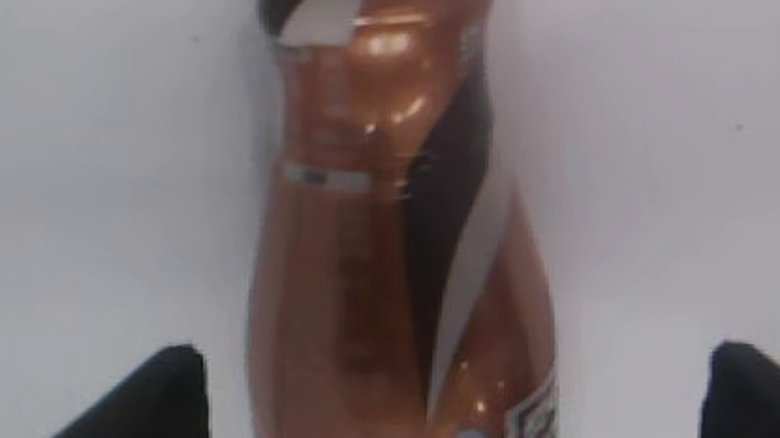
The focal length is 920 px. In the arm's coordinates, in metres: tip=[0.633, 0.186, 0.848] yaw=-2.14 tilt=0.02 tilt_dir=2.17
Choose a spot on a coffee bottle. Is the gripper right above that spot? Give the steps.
Coffee bottle: at (401, 367)
Spot straight below the gripper: (455, 314)
Gap right in the image ≈ -0.009 m
Gap up in the image ≈ -0.008 m
Image right, in the arm's axes = (cos(yaw), sin(yaw)) = (cos(-2.14), sin(-2.14)) = (-0.539, -0.842)
Image up, in the arm's axes = (-sin(yaw), cos(yaw)) = (0.842, -0.539)
Move = gap right · image right + gap up · image up = -0.009 · (-0.539, -0.842) + (-0.008) · (0.842, -0.539) = (-0.002, 0.012) m
Goal = tip + move = (0.633, 0.186) + (-0.002, 0.012) = (0.631, 0.198) m
Length of the move = √((-0.002)² + 0.012²) = 0.012 m
Lined up (within 0.02 m)? 0.012 < 0.02, so yes
